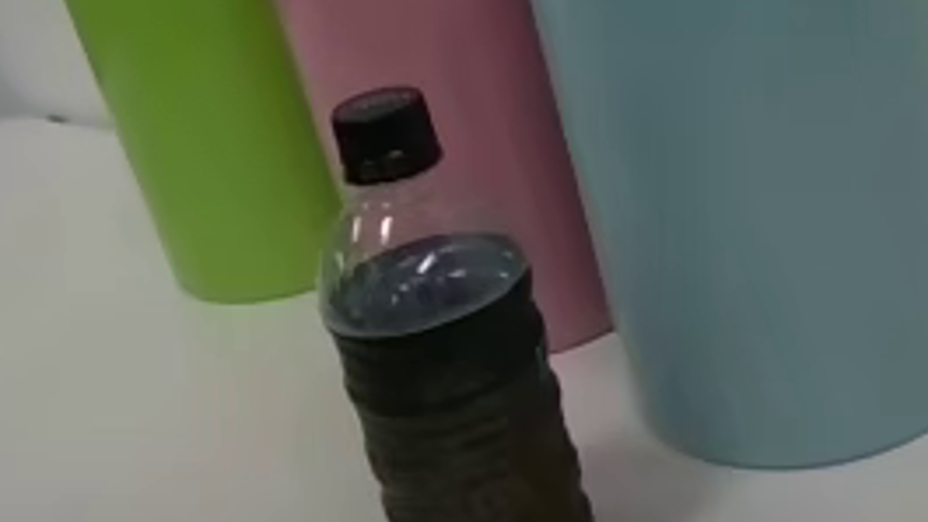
How far away does the black cap at [393, 134] sit from the point where this was shot in millimeters?
Answer: 418 mm
Planning a pinch grasp on the black cap at [393, 134]: how wide is it in millimeters?
Answer: 30 mm
Distance, the bottle at [439, 338] to the black cap at [393, 134] in millimeters?
Answer: 64 mm
